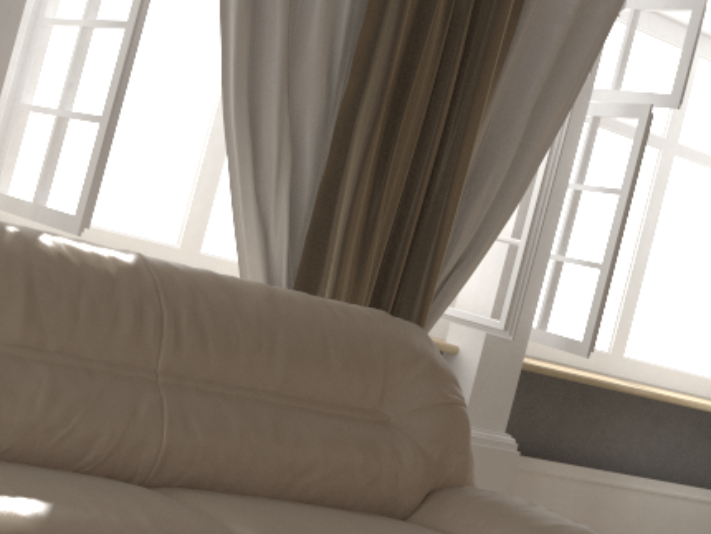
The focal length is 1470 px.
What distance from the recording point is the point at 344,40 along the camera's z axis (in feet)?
13.6

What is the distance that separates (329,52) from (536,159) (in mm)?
855

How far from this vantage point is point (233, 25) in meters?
3.95

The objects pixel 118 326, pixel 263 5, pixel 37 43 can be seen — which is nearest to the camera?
pixel 118 326

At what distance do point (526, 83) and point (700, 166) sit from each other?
6.58 ft

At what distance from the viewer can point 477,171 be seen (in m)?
4.56

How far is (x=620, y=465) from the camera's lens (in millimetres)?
6111

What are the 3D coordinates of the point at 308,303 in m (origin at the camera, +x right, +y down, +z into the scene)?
(-0.11, 0.09, 3.49)

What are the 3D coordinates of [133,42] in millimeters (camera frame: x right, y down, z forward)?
(-604, -611, 3951)

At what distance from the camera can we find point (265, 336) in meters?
3.29

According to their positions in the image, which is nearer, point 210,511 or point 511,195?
point 210,511

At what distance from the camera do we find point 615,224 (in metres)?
5.13

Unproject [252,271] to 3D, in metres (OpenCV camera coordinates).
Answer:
(-0.29, 0.01, 4.12)

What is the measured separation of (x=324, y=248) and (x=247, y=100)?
482mm

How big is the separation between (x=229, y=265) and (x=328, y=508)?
6.22 ft

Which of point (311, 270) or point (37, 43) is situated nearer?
point (311, 270)

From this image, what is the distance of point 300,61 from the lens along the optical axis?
13.5ft

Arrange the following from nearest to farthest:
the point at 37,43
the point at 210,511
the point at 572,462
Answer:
the point at 210,511, the point at 37,43, the point at 572,462

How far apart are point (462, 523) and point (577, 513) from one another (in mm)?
2627

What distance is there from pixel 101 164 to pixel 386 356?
1.01 metres

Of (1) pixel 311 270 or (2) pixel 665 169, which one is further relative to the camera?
(2) pixel 665 169

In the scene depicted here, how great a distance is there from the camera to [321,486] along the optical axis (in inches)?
129

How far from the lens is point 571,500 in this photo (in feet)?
19.1
